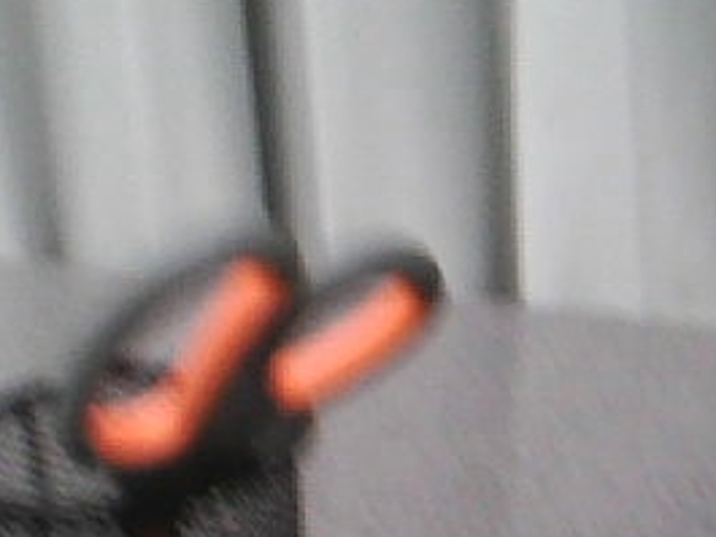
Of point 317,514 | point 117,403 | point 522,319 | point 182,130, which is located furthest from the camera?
point 182,130

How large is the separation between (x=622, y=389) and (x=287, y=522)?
0.986ft

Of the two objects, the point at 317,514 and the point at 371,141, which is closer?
the point at 317,514

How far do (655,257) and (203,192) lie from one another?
26.6 cm

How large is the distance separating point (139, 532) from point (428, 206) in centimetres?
45.5

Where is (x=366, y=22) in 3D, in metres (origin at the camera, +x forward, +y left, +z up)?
(0.703, -0.005, 0.128)

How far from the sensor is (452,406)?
57.6 centimetres

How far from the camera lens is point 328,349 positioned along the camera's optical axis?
0.936 ft

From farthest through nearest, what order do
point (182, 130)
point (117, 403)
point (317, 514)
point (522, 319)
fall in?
point (182, 130), point (522, 319), point (317, 514), point (117, 403)

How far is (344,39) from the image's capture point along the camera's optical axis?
70.9 cm

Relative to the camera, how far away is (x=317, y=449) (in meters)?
0.54

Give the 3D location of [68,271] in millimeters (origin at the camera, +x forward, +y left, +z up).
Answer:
(810, 171, -2)

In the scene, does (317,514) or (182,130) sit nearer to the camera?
(317,514)

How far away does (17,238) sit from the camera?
847 mm

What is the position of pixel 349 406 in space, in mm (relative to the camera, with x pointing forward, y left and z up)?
(582, 4, -61)

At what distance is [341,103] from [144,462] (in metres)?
0.46

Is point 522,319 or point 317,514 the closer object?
point 317,514

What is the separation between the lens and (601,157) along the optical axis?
664 millimetres

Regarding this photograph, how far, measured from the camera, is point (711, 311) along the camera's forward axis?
2.175 ft

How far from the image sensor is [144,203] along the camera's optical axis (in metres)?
0.79

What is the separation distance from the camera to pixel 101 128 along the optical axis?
2.690 ft

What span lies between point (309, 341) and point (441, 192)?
447mm

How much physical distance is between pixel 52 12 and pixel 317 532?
1.533ft
